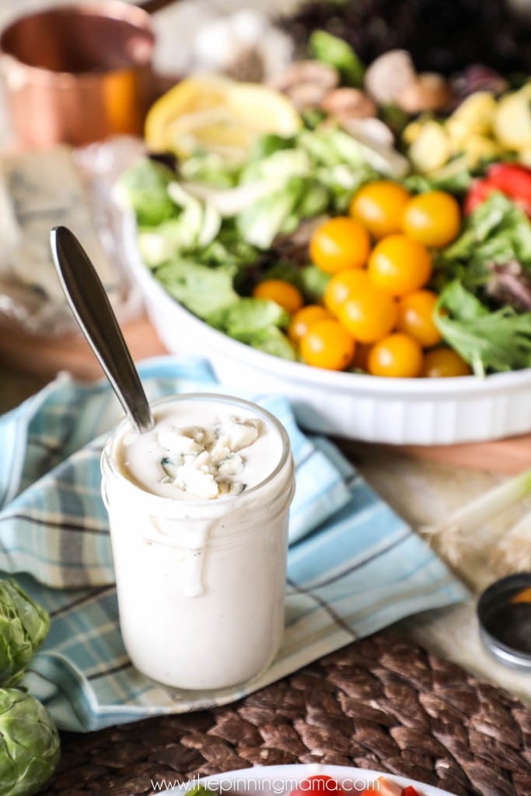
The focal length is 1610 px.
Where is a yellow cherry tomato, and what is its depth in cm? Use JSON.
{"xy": [379, 207], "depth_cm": 76.4}
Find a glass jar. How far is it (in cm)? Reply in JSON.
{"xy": [201, 560], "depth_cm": 55.9}
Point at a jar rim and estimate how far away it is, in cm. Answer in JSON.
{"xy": [200, 397], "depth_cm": 59.1}
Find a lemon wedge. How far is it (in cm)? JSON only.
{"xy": [218, 116], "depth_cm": 89.2}
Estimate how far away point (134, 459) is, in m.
0.564
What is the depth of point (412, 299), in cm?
73.4
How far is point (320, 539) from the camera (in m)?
0.679
